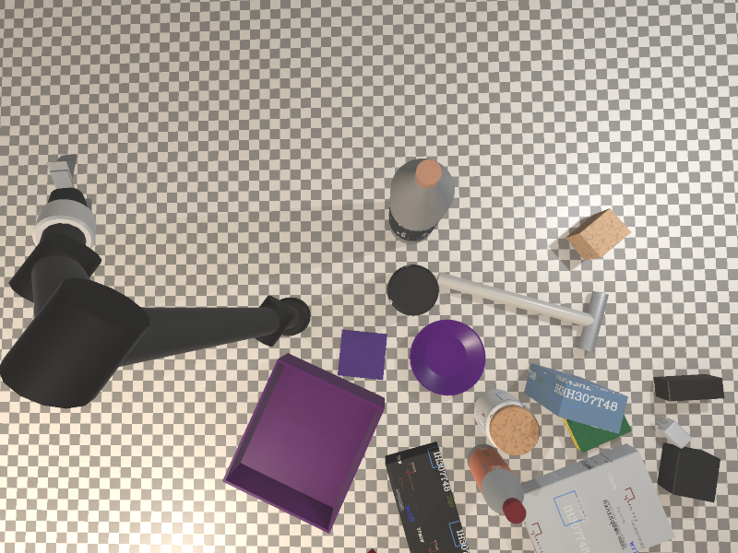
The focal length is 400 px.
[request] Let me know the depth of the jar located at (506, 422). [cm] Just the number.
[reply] 63.9
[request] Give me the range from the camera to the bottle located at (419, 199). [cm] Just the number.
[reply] 50.6
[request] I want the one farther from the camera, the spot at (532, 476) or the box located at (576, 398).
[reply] spot at (532, 476)
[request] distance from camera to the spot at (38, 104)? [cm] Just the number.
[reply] 81.8
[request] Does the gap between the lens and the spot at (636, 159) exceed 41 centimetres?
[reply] Yes
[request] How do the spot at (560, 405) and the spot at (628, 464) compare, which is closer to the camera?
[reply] spot at (560, 405)
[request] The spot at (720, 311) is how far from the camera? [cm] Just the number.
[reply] 74.5
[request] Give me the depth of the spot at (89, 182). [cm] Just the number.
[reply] 80.6
